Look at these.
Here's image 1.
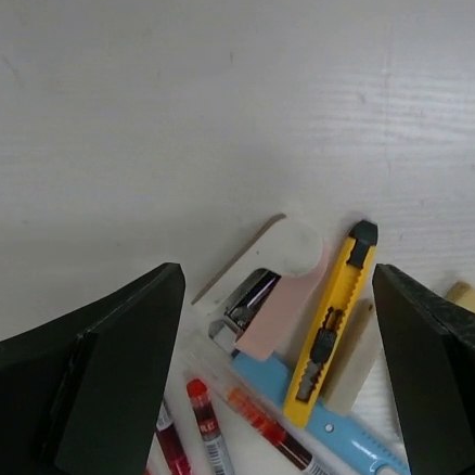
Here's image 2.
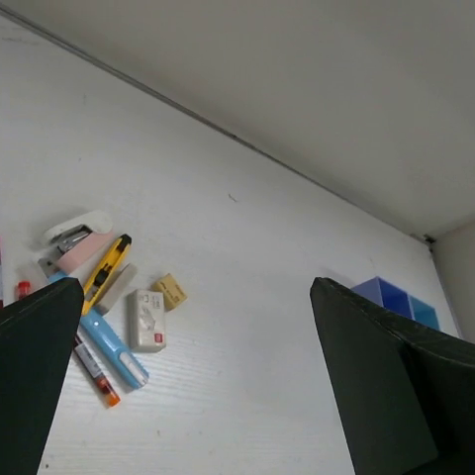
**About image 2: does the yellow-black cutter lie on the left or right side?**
left

